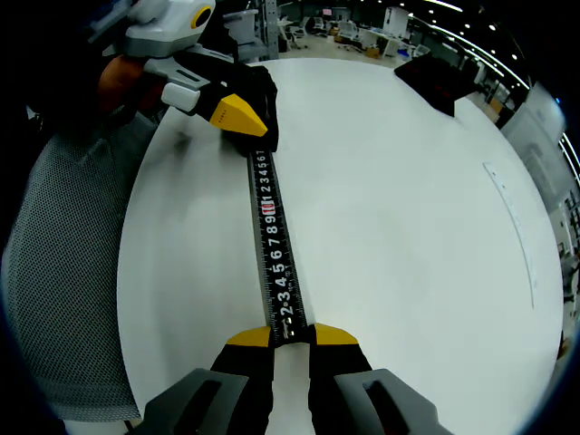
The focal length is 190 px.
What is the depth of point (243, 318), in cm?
12.4
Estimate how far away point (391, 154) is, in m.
0.186
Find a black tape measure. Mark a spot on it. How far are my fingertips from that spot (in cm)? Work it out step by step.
Where the fingertips would meet: pixel (297, 317), depth ~ 12.5 cm
Black tape measure: pixel (278, 278), depth ~ 11.9 cm
Ahead = object depth - fingertip depth = 11.9 - 12.5 = -0.6 cm
Right of the fingertips ~ -1.2 cm
Down from the fingertips ~ -3.1 cm
Total distance = sqrt(ahead**2 + right**2 + down**2) = sqrt((-0.6)**2 + (-1.2)**2 + (-3.1)**2) = 3.4 cm
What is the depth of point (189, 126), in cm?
23.5
